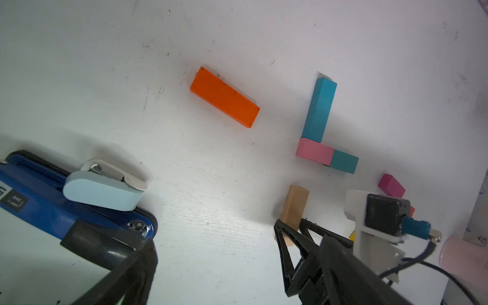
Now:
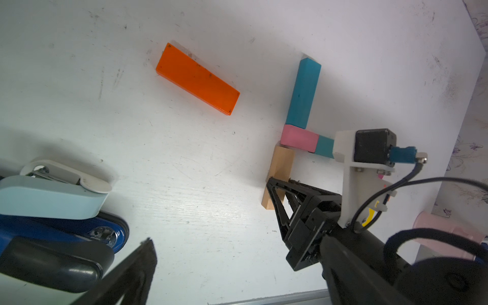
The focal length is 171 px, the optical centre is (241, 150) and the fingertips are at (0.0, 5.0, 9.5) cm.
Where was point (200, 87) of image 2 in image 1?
[225, 103]
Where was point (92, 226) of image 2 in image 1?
[129, 219]
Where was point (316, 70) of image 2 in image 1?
[332, 88]
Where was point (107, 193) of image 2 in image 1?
[144, 190]
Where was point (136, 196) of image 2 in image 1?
[166, 195]
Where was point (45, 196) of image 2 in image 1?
[100, 188]
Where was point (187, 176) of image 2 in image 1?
[210, 180]
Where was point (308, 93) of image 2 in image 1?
[323, 109]
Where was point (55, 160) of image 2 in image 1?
[106, 160]
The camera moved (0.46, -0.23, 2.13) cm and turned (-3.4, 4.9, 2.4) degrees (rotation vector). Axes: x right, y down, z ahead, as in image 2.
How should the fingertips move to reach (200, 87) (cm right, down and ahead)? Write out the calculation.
Match in image 1: (225, 103)
Lens distortion: small
With the camera's turn undone = (225, 103) rotated by (3.4, -4.9, -2.4) degrees = (207, 92)
Parallax in x = 207 - 200 = 7 px, too small to triangulate
Estimated depth ≈ 18.9 cm
Right of the camera ≈ -4.5 cm
Down from the camera ≈ -6.5 cm
From the fingertips = (right, down, depth) - fingertips = (-4.5, -6.5, 18.9) - (0.0, 5.0, 9.5) = (-4.5, -11.5, 9.4) cm
Would the fingertips close on that exact spot? no
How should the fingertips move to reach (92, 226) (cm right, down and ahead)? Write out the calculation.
Match in image 1: (129, 219)
Lens distortion: small
With the camera's turn undone = (129, 219) rotated by (3.4, -4.9, -2.4) degrees = (113, 216)
Parallax in x = 113 - 92 = 21 px
Pixels from centre = 113 - 241 = -128 px
Depth = (focal length * move right - pixels from centre * move ahead) / parallax = (171 * 0.46 - (-128) * 2.13) / 21 = (78.66 - (-272.64)) / 21 = 351.3 / 21 = 16.7 cm
Right of the camera ≈ -14.6 cm
Down from the camera ≈ 7.0 cm
From the fingertips = (right, down, depth) - fingertips = (-14.6, 7.0, 16.7) - (0.0, 5.0, 9.5) = (-14.6, 2.0, 7.2) cm
Would the fingertips close on that exact spot? no
